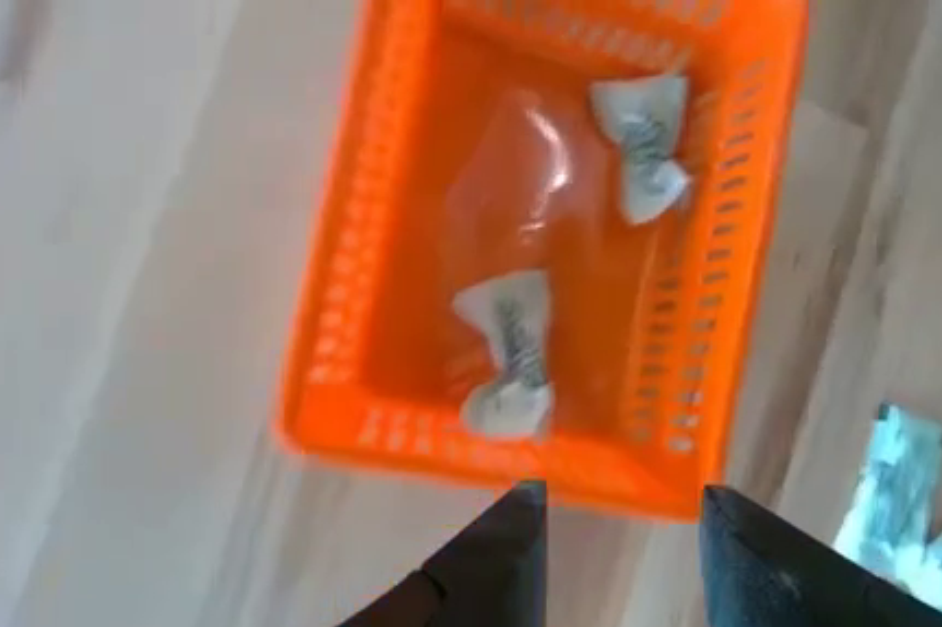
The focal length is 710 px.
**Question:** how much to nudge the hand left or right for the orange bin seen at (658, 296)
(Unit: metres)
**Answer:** 0.02 m right

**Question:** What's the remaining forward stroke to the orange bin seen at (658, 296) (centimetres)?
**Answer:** 14 cm

